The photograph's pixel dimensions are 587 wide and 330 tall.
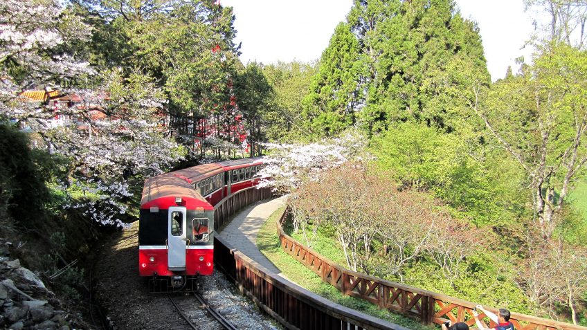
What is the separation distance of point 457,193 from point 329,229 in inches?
248

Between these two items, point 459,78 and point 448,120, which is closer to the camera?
point 459,78

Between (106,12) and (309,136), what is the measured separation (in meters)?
15.9

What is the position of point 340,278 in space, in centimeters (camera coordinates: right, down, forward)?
(144, 346, 1286)

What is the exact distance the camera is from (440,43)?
95.1 ft

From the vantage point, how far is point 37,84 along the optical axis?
13.6 m

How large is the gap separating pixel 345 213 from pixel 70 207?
10.0 metres

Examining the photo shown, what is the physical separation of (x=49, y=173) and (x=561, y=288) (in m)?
15.2

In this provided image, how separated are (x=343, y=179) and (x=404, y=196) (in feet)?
7.51

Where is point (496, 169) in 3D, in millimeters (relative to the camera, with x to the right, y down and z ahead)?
(10862, 222, 22562)

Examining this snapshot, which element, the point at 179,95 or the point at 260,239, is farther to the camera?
the point at 179,95

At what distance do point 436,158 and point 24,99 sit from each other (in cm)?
1665

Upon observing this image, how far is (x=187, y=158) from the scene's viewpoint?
33594 millimetres

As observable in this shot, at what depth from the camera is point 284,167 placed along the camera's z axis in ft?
83.8

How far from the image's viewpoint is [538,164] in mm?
19641

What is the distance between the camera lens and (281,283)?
9.47 m

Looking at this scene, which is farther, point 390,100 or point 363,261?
point 390,100

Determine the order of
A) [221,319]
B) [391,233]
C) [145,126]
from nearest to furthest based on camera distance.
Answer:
[221,319], [391,233], [145,126]

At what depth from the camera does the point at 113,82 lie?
19234 millimetres

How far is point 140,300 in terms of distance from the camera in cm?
1104

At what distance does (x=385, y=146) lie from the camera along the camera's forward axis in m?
22.7

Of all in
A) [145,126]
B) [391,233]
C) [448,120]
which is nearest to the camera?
[391,233]

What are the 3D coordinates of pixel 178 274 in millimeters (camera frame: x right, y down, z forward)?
(-3056, 2918, 11258)
